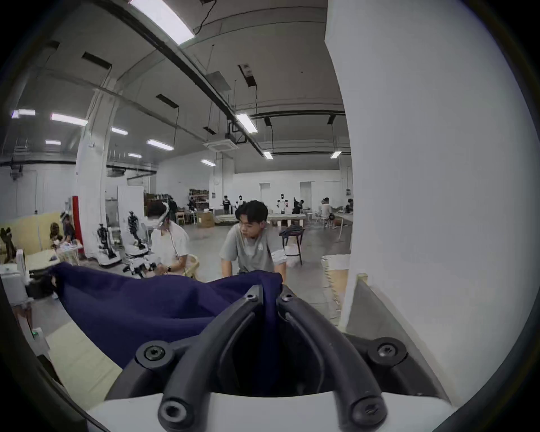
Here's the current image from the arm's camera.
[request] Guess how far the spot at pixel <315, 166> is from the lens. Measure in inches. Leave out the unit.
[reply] 305.8
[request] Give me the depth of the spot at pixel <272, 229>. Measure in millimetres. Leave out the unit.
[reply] 1225
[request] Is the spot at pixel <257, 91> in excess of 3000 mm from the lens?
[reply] yes
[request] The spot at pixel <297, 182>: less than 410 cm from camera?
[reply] no
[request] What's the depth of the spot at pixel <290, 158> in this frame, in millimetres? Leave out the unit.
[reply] 7872
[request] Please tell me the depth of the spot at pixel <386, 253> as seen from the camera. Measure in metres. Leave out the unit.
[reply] 0.651
